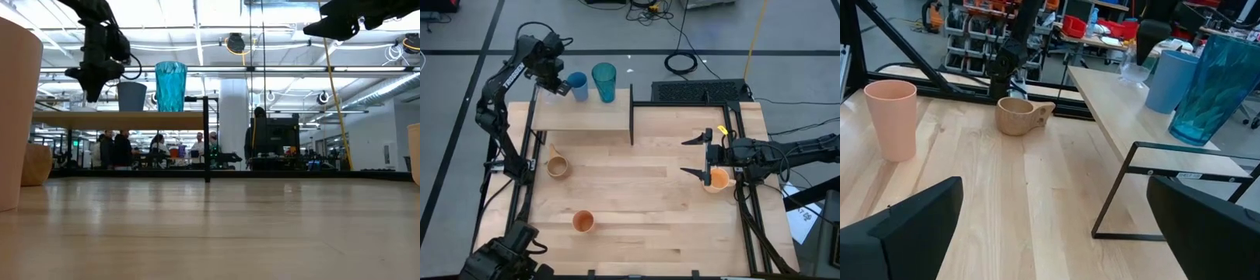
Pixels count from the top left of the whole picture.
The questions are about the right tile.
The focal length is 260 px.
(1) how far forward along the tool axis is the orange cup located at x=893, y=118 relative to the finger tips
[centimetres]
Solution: roughly 29.9 cm
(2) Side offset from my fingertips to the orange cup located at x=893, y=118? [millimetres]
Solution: left 231 mm
